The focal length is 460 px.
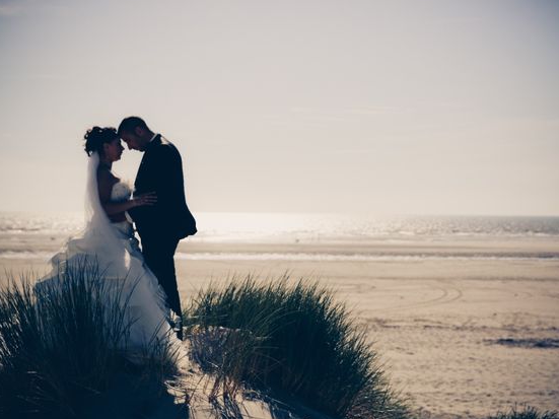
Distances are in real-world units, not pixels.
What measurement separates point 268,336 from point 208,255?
28.9 m

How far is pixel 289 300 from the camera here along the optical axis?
466cm

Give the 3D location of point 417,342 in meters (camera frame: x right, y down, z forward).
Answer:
(3.11, 3.00, 10.34)

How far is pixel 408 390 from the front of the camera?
7.42 m

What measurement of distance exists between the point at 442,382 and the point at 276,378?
4.78m

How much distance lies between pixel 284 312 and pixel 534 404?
4793 millimetres

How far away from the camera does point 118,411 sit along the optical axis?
3.09 m

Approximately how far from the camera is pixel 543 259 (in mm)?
31594

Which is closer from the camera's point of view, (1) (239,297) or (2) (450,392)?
(1) (239,297)

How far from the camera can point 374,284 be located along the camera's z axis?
19.4m

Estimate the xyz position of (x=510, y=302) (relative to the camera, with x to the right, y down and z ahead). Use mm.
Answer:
(7837, 3167, 15493)

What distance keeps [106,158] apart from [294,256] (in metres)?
27.9

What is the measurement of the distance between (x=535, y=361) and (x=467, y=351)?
1.27 m

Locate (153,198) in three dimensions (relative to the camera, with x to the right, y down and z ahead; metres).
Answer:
(-1.30, -0.11, 4.78)

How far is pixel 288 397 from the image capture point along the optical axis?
403cm

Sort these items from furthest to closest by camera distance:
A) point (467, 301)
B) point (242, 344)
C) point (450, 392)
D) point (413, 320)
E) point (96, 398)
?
point (467, 301) > point (413, 320) > point (450, 392) > point (242, 344) > point (96, 398)

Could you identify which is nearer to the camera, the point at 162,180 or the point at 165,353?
the point at 165,353

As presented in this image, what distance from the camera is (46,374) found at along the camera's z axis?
2976 millimetres

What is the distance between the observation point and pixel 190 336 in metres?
4.64

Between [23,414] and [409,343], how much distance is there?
8736mm

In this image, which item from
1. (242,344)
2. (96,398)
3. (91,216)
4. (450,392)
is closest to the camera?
(96,398)

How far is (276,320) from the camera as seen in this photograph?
4462 millimetres

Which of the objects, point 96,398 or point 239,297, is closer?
point 96,398
